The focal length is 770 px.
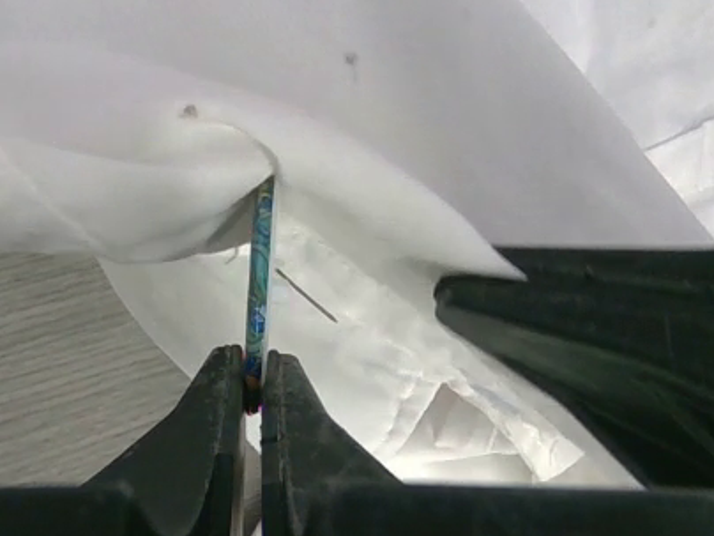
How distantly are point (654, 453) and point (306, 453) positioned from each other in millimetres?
72

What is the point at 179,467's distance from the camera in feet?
0.280

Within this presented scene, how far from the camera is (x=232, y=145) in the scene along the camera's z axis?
11.8 centimetres

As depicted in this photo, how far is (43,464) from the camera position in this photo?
243 mm

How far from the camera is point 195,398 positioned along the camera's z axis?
0.111 metres

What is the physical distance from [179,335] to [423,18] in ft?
0.434

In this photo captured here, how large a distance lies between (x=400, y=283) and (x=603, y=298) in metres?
0.036

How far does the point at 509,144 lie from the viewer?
14.9 cm

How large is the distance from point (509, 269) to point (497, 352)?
0.62 inches

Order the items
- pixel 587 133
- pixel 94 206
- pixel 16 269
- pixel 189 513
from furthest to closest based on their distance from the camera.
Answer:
pixel 16 269
pixel 587 133
pixel 94 206
pixel 189 513

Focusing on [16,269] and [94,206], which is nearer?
[94,206]

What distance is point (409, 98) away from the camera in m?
0.148

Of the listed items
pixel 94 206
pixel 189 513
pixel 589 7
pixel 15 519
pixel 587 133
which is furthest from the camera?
pixel 589 7

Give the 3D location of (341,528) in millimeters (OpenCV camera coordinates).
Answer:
(-1, 13, 40)

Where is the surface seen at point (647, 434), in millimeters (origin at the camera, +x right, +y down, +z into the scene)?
(48, 28, 134)

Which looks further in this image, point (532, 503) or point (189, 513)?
point (189, 513)

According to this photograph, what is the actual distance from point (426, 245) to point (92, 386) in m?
0.154

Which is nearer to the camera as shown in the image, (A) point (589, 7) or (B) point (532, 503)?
(B) point (532, 503)

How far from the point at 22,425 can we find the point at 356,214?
0.163m

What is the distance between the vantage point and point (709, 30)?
308mm

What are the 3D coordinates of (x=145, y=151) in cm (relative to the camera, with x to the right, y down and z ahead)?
(-3.2, -1.8, 11.2)

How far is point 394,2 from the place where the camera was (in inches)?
5.98

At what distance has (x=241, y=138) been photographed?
11.8cm
